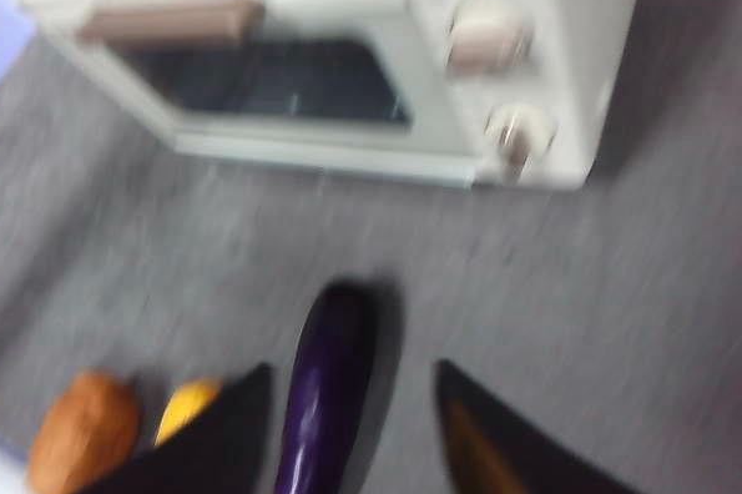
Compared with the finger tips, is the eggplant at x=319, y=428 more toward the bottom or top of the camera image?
Bottom.
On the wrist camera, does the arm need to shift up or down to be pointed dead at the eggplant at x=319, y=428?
Down.
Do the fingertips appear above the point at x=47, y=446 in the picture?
Yes.
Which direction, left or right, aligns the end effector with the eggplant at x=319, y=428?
Left.
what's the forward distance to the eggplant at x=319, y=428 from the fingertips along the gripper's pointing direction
15.7 cm.
